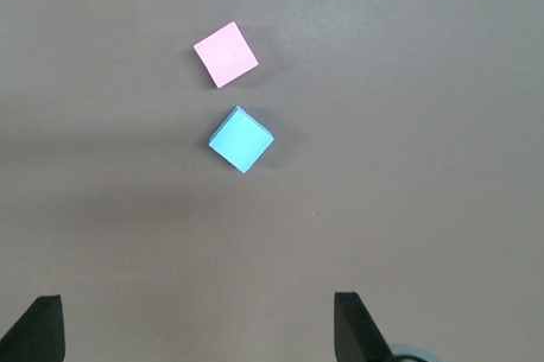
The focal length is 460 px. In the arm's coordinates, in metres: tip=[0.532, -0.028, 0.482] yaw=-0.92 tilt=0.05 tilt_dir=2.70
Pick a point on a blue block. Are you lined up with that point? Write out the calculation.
Blue block: at (241, 139)
Spot straight below the gripper: (231, 135)
Offset right in the picture ≈ 0.013 m
Offset up in the picture ≈ -0.005 m
Picture right, in the arm's axes = (cos(yaw), sin(yaw)) = (cos(-0.92), sin(-0.92)) = (0.606, -0.796)
Picture up, in the arm's axes = (-sin(yaw), cos(yaw)) = (0.796, 0.606)
Move = offset right × picture right + offset up × picture up = 0.013 × (0.606, -0.796) + (-0.005) × (0.796, 0.606) = (0.004, -0.013) m
Target = tip + move = (0.532, -0.028) + (0.004, -0.013) = (0.536, -0.041) m
Length of the move = √(0.004² + (-0.013)²) = 0.014 m
Lined up (within 0.02 m)? 0.014 < 0.02, so yes
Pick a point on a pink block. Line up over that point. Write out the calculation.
Pink block: at (225, 52)
Spot straight below the gripper: (231, 135)
Offset right in the picture ≈ -0.007 m
Offset up in the picture ≈ 0.105 m
Picture right, in the arm's axes = (cos(yaw), sin(yaw)) = (cos(-0.92), sin(-0.92)) = (0.606, -0.796)
Picture up, in the arm's axes = (-sin(yaw), cos(yaw)) = (0.796, 0.606)
Move = offset right × picture right + offset up × picture up = -0.007 × (0.606, -0.796) + 0.105 × (0.796, 0.606) = (0.079, 0.069) m
Target = tip + move = (0.532, -0.028) + (0.079, 0.069) = (0.611, 0.041) m
Length of the move = √(0.079² + 0.069²) = 0.105 m
Already lined up (within 0.02 m)? 0.105 ≥ 0.02, so no
